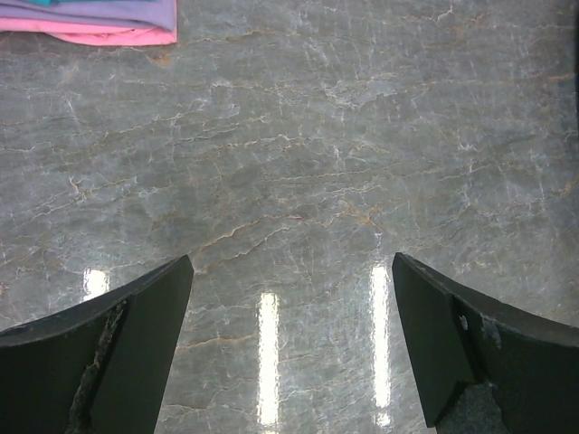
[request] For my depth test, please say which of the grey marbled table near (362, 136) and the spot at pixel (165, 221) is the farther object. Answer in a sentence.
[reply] Of the grey marbled table near (362, 136) and the spot at pixel (165, 221), the more remote from the camera is the grey marbled table near (362, 136).
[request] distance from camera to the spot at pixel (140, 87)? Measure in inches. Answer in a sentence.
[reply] The depth at the spot at pixel (140, 87) is 12.5 inches.
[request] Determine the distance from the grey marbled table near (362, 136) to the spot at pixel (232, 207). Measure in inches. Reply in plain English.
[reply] Straight-line distance, the grey marbled table near (362, 136) to the spot at pixel (232, 207): 6.7 inches.
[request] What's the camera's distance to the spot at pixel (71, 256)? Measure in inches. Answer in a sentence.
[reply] The spot at pixel (71, 256) has a depth from the camera of 11.1 inches.
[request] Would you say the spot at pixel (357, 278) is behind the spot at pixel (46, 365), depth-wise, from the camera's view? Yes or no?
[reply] Yes
